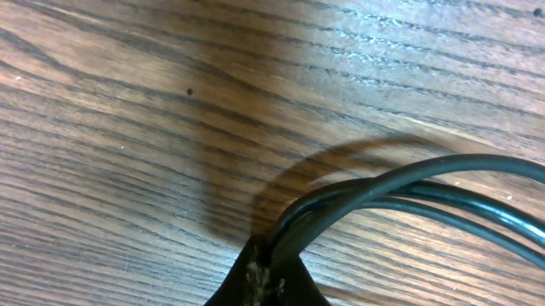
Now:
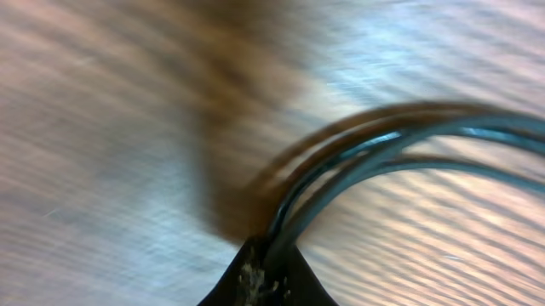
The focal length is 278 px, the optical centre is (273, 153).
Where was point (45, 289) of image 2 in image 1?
out of view
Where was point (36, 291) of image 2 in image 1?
out of view
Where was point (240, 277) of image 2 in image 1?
on the gripper
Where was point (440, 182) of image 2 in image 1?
[279, 131]
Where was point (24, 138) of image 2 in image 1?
out of view
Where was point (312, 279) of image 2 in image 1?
on the gripper
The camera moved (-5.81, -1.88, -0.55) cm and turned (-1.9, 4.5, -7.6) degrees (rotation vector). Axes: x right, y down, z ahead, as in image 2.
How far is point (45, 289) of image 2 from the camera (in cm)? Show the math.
In image 1: out of view, so can't triangulate
Depth ≈ 10.1 cm
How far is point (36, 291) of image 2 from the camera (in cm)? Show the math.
In image 1: out of view, so can't triangulate
Depth ≈ 10.1 cm
